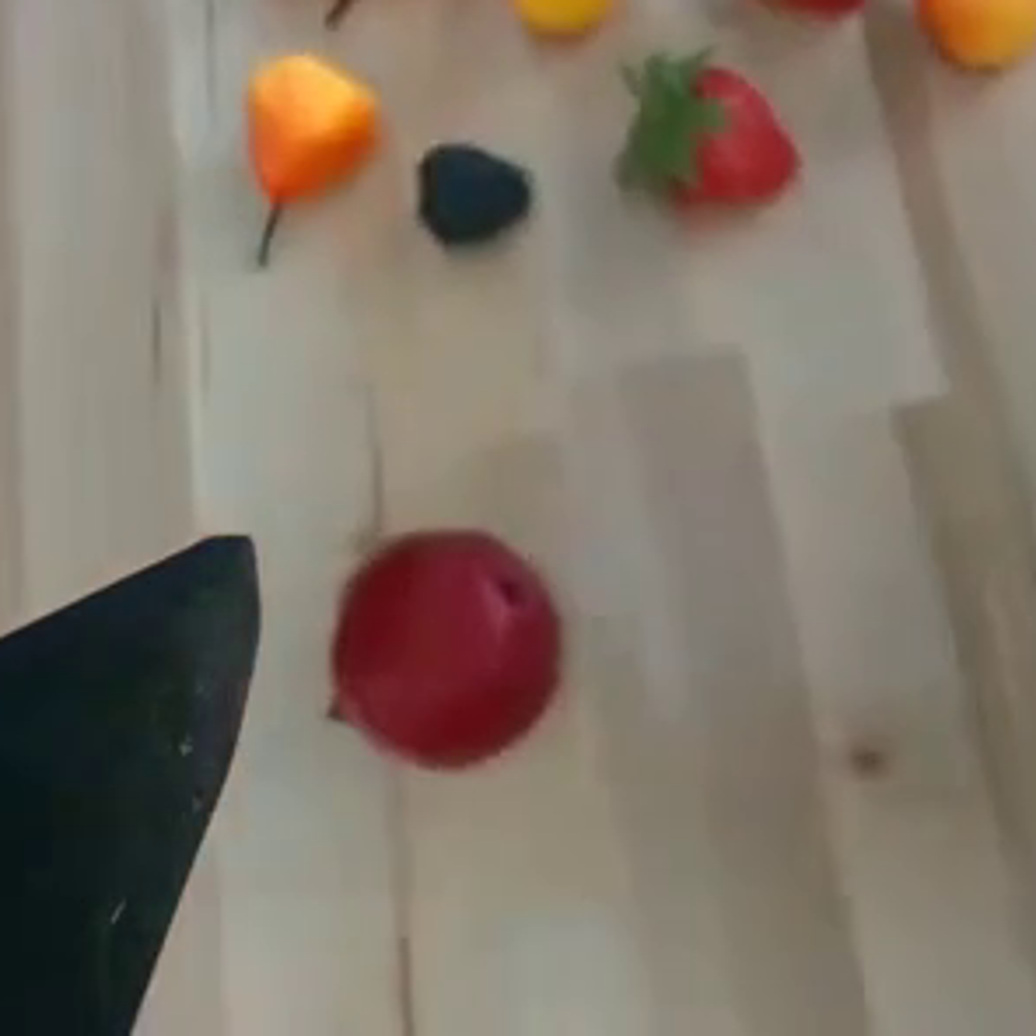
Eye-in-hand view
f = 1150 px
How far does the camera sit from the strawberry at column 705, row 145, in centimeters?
24.6 cm.
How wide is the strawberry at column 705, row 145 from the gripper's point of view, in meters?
0.034 m.
